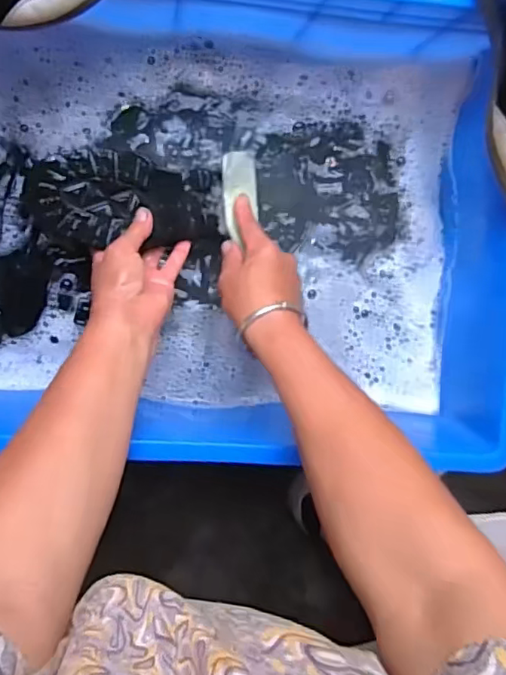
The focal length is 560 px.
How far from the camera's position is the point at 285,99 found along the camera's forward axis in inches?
22.05

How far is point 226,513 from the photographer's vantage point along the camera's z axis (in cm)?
77.7

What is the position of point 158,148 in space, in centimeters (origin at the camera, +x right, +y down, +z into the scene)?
(-9.6, -19.4, 54.2)

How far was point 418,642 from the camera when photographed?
0.332 m

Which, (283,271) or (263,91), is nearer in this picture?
(283,271)

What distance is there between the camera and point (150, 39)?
52.1 centimetres

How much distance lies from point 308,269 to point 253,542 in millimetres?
382

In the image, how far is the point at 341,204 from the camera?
58.9cm

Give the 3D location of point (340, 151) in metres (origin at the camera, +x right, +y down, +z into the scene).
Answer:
(0.092, -0.199, 0.578)

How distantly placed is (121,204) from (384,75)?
306mm

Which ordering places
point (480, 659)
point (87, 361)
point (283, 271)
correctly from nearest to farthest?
point (480, 659)
point (87, 361)
point (283, 271)

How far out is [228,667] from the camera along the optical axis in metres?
0.264

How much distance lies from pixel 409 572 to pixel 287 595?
0.452 metres

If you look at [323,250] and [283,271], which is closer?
[283,271]

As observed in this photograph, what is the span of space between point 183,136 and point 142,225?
0.115m

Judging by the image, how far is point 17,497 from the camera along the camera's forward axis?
0.353 metres

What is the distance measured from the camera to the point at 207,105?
551 mm

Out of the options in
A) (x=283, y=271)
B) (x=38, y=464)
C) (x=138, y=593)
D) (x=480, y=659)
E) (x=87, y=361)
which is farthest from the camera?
(x=283, y=271)

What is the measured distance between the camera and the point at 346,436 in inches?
15.65

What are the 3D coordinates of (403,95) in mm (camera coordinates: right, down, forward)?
(158, -256, 569)

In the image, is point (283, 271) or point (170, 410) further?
point (170, 410)

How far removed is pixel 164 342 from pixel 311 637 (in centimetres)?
31.0

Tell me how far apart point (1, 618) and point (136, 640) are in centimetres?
7.2
